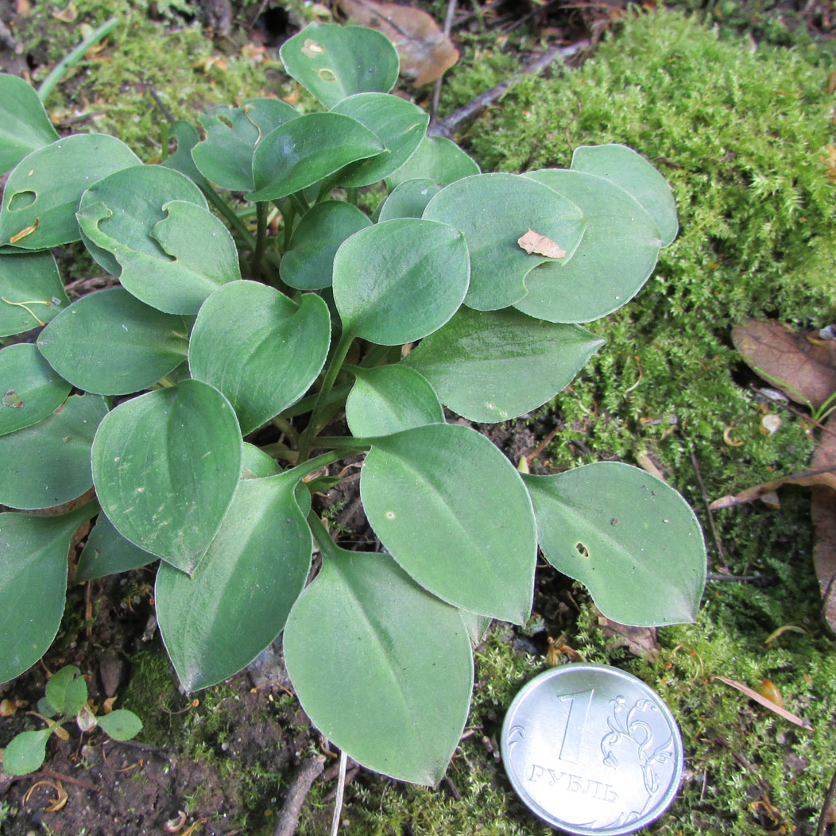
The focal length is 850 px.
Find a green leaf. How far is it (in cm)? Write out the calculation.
Position in the image: (381, 667)
Edge pixels: (323, 544), (436, 783)
Size in pixels = √((436 − 323)² + (783 − 544)²) = 264 px
True size ≈ 2.6 cm
Distance from the camera = focal length × true size / size in pixels = 850 × 2.6 / 264 = 8.4 cm
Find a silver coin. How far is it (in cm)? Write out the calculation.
Position in the image: (592, 749)
Edge pixels: (514, 698), (669, 803)
Size in pixels = √((669 − 514)² + (803 − 698)²) = 187 px
True size ≈ 2.1 cm
Distance from the camera = focal length × true size / size in pixels = 850 × 2.1 / 187 = 9.5 cm
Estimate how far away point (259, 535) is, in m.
0.086
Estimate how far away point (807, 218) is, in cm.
11.9
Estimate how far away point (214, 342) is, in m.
0.087
